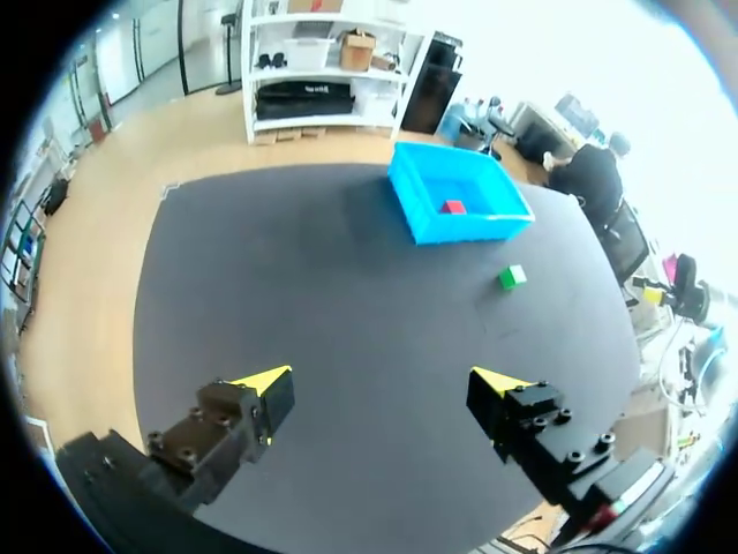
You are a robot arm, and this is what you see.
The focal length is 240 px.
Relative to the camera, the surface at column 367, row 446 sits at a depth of twenty-two centimetres.
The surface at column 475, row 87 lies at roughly one hundred fifty-five centimetres from the camera.
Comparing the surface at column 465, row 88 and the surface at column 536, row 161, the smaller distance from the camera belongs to the surface at column 465, row 88.
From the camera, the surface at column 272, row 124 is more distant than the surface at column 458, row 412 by one hundred three centimetres.
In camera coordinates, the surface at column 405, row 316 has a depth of thirty centimetres.
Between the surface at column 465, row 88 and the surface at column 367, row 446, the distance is two hundred forty-five centimetres.
